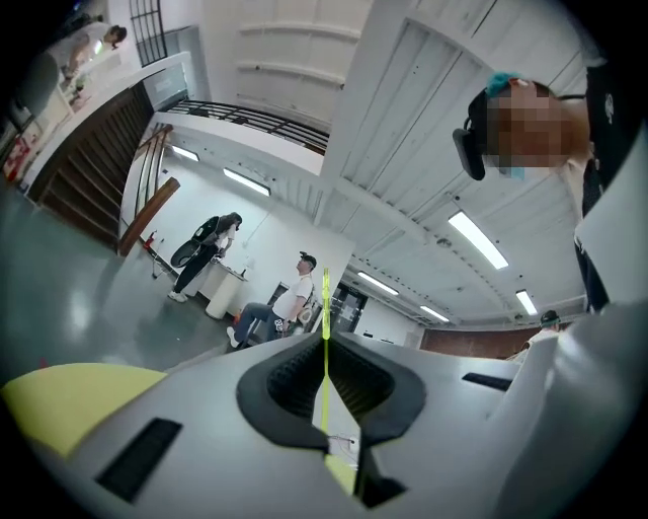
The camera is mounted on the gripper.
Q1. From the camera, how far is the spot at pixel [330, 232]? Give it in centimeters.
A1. Around 301.0cm.

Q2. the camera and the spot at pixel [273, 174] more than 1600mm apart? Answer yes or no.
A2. Yes.

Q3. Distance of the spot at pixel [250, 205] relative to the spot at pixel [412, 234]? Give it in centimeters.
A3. Around 296.6cm.

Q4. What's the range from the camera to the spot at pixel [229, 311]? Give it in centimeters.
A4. Around 220.5cm.

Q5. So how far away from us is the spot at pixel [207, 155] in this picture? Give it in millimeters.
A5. Around 2590mm.

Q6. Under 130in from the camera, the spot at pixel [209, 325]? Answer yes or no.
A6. Yes.

